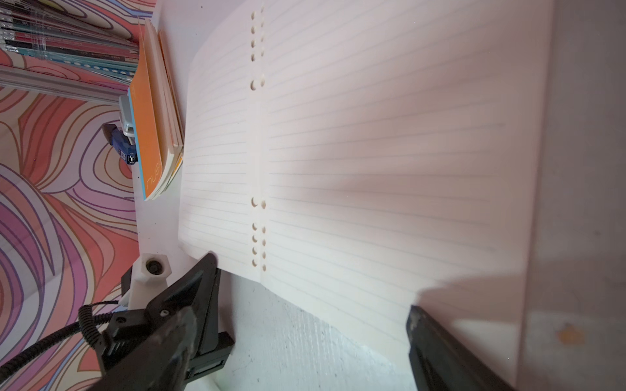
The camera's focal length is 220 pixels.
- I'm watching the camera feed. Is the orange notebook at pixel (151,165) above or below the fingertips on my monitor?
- In the image, the orange notebook at pixel (151,165) is above the fingertips.
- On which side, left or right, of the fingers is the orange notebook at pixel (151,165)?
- From what I can see, left.
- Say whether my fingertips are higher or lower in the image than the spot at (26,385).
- In the image, the fingertips appear higher than the spot at (26,385).
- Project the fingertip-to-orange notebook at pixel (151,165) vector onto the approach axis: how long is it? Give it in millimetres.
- 263 millimetres more.
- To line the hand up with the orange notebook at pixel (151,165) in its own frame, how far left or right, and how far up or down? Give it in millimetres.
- It's 242 millimetres left and 26 millimetres down in the gripper's frame.
